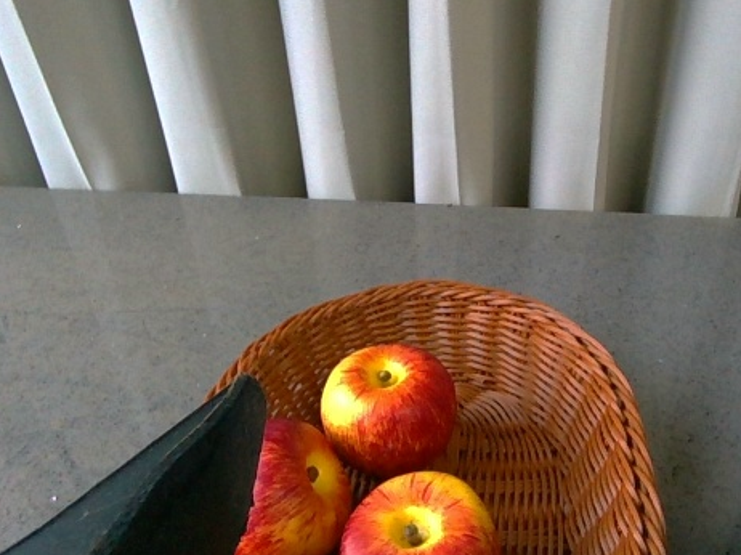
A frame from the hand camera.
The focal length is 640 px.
To point straight at the apple at (419,547), the robot's hand shifts in its camera picture down.
Taken left-right from the claw, the wicker basket at (547,443) is located 4.5 centimetres to the right.
In the wrist camera image, the vertical offset of the wicker basket at (547,443) from the gripper's pointing line is 21.8 centimetres down.
